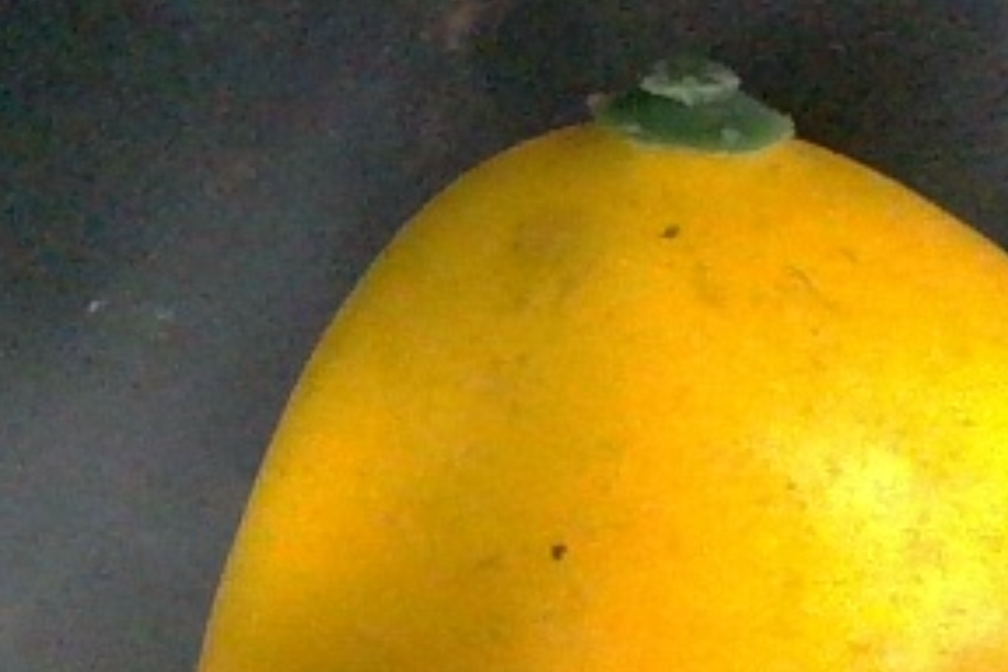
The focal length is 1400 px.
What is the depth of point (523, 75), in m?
0.107
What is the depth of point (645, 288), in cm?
6.9
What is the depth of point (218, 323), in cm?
11.9
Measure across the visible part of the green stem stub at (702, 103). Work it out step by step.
Actual span ≈ 1.1 cm
Endpoints: (597, 96), (775, 109)
Span in the image = √((775 − 597)² + (109 − 96)²) = 178 px
